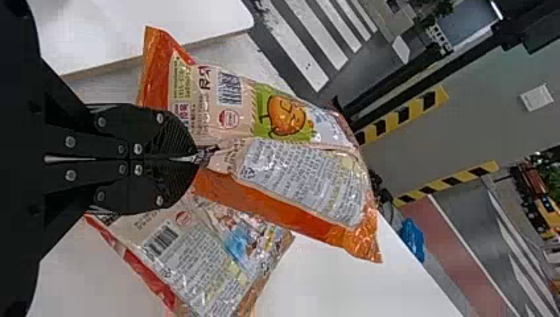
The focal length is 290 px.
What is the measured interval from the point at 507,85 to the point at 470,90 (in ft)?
0.622

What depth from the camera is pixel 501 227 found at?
544.0cm

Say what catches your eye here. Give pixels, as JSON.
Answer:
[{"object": "orange bag", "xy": [297, 178]}]

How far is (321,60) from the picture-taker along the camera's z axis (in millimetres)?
2798

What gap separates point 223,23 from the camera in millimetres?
479

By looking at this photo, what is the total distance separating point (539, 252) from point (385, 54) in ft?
20.989

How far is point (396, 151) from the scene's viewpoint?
2.195 meters

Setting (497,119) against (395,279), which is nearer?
(395,279)

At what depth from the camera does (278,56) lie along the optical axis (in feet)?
7.234

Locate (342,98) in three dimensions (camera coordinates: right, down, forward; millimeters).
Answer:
(555, -562, 2738)

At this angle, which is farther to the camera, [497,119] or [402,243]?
[497,119]

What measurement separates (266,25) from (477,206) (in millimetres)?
4633

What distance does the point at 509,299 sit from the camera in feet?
12.124

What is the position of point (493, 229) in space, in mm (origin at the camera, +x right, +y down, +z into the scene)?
(3581, 1235, 4876)

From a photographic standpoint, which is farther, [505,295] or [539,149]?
[505,295]

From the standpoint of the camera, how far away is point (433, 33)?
1221.6 centimetres

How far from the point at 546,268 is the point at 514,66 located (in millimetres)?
7644

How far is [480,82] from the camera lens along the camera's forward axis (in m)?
1.768
